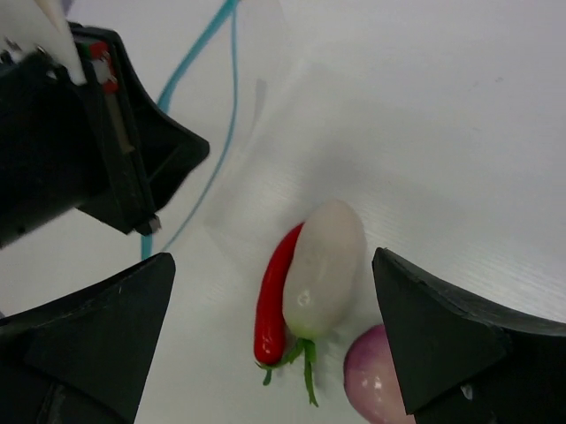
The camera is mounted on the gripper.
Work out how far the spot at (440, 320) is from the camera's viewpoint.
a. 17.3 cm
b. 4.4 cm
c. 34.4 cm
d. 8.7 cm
d.

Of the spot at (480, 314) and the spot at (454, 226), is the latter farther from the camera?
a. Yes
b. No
a.

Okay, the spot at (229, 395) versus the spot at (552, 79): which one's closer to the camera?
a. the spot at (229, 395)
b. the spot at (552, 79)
b.

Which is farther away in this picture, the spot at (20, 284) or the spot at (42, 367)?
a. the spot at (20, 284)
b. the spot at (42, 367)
a.

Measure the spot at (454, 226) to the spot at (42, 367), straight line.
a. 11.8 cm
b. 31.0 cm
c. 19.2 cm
b.

